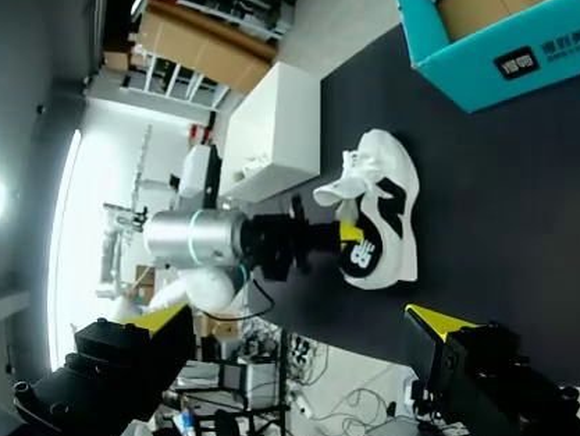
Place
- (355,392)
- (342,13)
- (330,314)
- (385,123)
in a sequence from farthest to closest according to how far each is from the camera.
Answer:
(342,13) → (355,392) → (330,314) → (385,123)

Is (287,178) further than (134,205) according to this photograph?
No

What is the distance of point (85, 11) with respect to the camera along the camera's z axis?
2647 mm

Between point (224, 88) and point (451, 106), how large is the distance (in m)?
4.993

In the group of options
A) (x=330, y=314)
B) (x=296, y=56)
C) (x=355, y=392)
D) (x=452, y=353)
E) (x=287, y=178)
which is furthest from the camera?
(x=296, y=56)

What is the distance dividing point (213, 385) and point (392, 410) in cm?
149.5

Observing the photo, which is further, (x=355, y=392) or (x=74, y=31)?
(x=74, y=31)

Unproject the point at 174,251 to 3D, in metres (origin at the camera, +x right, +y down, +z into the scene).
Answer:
(-0.203, 0.060, 0.489)

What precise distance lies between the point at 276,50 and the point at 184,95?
2.379 m

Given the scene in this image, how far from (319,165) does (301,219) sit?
0.308 metres

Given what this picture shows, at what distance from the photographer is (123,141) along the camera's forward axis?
170.30 inches

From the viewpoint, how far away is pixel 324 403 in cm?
162.9

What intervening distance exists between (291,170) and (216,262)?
32.2cm

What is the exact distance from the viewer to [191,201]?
6.819ft

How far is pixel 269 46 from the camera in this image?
3.260m

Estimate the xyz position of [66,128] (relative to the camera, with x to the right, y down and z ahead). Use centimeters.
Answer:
(-375.9, -142.9, 370.7)

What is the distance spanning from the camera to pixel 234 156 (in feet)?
3.227

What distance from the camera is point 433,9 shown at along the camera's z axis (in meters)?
0.411

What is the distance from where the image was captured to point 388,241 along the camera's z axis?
430 millimetres

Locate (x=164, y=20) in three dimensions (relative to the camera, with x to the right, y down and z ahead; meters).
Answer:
(-1.465, -2.239, 2.601)

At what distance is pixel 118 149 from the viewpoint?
4.270 metres

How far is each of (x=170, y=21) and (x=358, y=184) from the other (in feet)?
11.248

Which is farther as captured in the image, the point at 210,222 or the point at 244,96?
the point at 244,96
